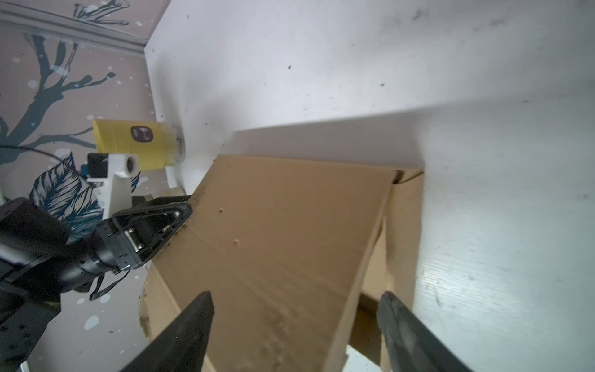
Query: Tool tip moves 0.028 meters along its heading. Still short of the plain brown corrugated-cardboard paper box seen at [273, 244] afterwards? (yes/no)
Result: Yes
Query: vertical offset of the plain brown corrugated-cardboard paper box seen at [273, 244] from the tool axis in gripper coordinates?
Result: In the gripper's frame, the vertical correction needed to align with the plain brown corrugated-cardboard paper box seen at [273, 244] is 0.031 meters down.
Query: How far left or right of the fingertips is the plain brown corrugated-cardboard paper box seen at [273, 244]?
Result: Roughly 0.017 meters left for the plain brown corrugated-cardboard paper box seen at [273, 244].
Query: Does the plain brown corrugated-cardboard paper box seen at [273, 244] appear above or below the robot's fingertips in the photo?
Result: The plain brown corrugated-cardboard paper box seen at [273, 244] appears above the robot's fingertips in the photo.
